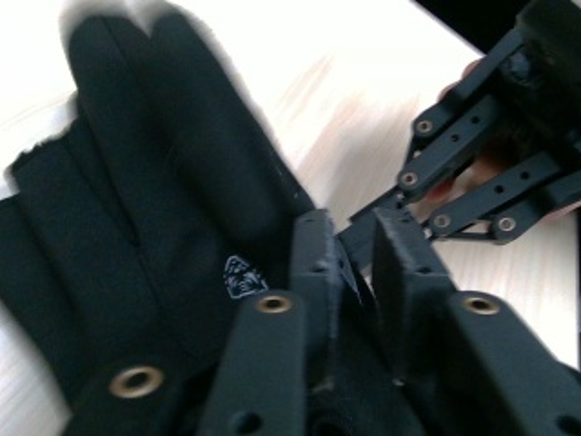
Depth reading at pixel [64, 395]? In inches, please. 4.0 inches.
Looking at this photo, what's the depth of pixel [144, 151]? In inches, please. 6.3 inches.
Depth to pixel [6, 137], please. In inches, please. 6.0 inches.
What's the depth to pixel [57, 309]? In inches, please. 4.4 inches.
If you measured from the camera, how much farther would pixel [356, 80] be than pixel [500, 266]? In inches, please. 1.4 inches.
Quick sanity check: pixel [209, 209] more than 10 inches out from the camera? No.
